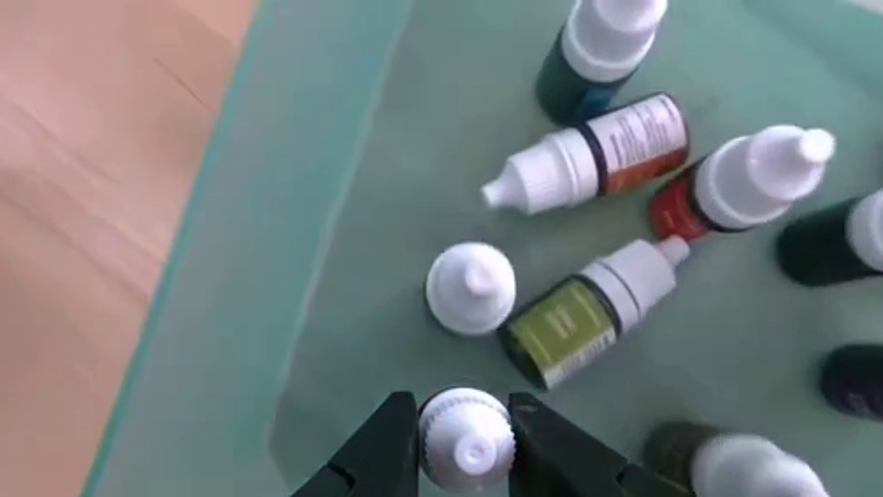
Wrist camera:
**Check the length of the small white-capped bottle at [739, 187]. [m] A rough figure will do.**
0.04 m

**To grasp the small white-capped bottle at [739, 187], what opening width is needed? [m] A rough figure will do.**
0.02 m

